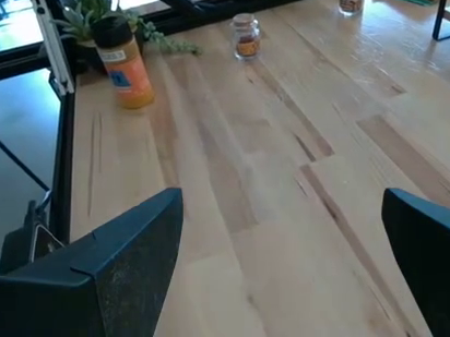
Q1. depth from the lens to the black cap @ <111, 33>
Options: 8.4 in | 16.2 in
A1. 16.2 in

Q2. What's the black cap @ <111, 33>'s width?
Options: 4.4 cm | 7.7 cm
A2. 4.4 cm

